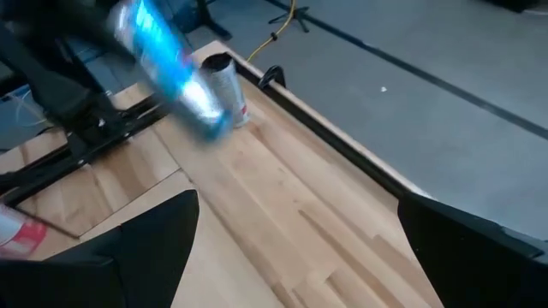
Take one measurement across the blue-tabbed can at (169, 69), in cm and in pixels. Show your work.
Real size ≈ 3.7 cm
Edge pixels: (152, 82), (187, 57)
Size in the image = sqrt((187 - 152)^2 + (82 - 57)^2) = 43 px
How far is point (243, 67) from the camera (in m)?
0.730
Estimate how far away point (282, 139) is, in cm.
58.7
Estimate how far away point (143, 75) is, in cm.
23.4
